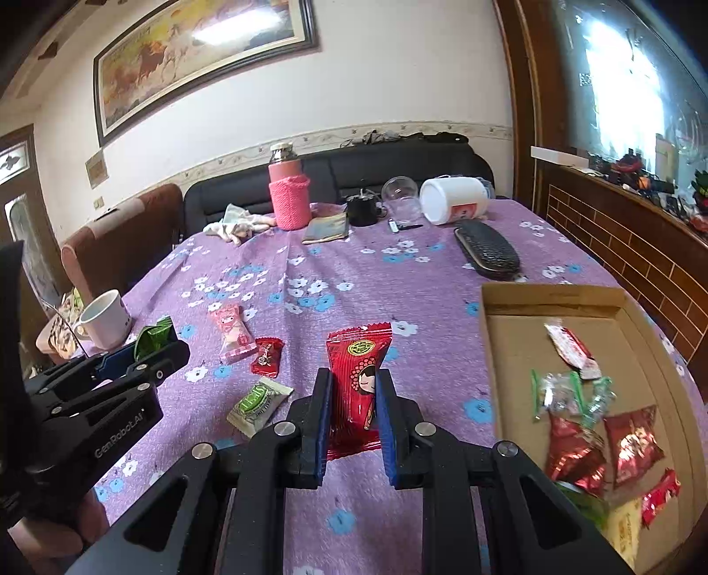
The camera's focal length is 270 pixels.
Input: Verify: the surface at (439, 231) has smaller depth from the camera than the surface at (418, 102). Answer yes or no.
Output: yes
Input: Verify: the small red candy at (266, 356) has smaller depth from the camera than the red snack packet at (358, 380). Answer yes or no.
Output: no
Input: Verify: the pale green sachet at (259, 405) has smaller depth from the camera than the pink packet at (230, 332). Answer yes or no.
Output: yes
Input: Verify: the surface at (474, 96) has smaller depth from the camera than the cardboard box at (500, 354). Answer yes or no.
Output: no
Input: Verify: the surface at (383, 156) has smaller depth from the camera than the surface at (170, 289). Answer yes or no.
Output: no
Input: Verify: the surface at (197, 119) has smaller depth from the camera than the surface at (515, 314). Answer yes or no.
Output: no
